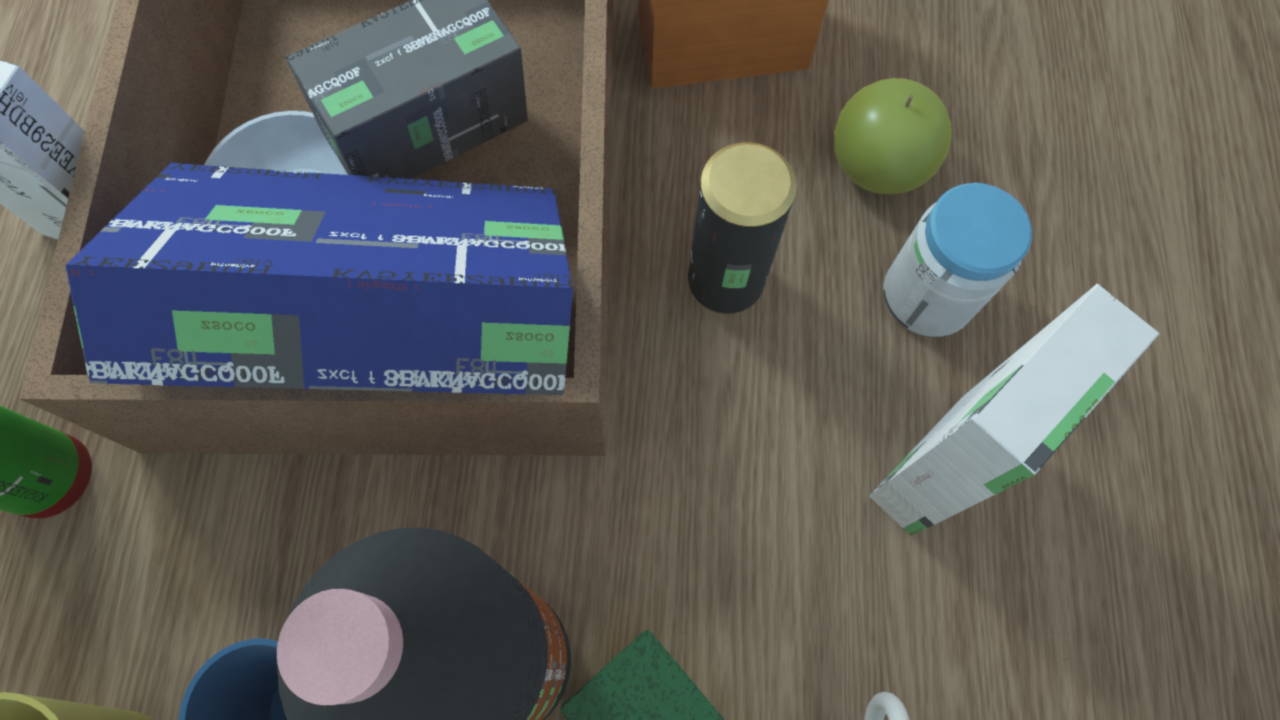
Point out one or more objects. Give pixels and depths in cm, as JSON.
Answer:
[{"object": "jar", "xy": [957, 259], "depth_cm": 51.1}, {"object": "can", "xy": [739, 225], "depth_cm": 48.8}]

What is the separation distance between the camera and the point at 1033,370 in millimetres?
403

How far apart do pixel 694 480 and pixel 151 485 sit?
13.62 inches

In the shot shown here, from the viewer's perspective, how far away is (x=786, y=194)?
19.25 inches

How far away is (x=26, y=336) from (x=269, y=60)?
259 mm

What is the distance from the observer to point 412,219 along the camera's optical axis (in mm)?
490

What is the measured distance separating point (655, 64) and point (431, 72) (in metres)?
0.177

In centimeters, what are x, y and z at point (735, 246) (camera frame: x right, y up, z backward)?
(5.5, 6.5, -51.1)

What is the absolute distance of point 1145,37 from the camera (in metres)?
0.689

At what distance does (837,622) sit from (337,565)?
1.104 ft

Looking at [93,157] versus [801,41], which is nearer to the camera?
[93,157]

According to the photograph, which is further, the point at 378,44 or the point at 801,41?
the point at 801,41

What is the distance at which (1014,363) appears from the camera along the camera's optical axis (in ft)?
1.468

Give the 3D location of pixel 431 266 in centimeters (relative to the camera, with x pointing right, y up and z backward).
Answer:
(-10.2, 4.6, -43.8)

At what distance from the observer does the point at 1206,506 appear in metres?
0.568

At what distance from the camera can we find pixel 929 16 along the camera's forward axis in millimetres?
695

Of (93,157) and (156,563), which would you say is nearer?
(93,157)

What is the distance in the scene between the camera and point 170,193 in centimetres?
48.2
